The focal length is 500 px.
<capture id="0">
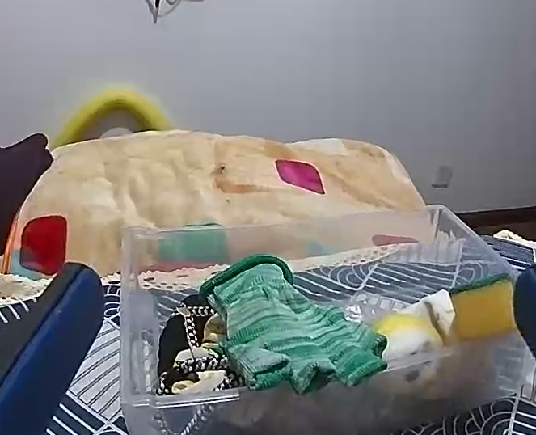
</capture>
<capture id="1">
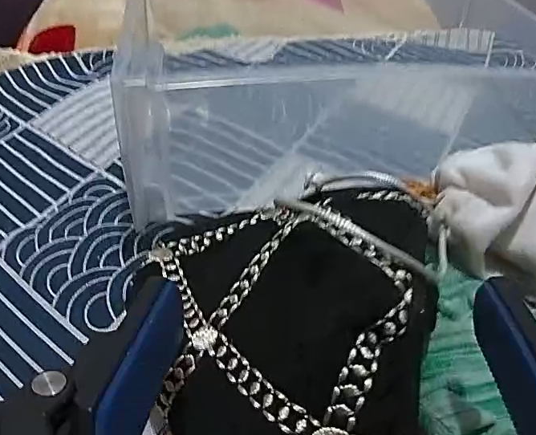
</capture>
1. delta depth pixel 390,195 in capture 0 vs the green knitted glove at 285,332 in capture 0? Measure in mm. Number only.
703
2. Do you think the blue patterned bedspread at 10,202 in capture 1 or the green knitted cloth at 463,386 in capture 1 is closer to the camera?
green knitted cloth
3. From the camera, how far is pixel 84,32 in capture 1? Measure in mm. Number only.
612
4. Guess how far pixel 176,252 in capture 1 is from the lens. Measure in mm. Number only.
163
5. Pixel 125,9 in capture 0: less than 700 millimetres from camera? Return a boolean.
false
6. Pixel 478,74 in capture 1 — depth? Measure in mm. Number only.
199
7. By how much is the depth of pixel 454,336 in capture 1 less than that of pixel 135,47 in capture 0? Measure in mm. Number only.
1351
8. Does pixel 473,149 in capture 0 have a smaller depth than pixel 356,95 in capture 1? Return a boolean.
false
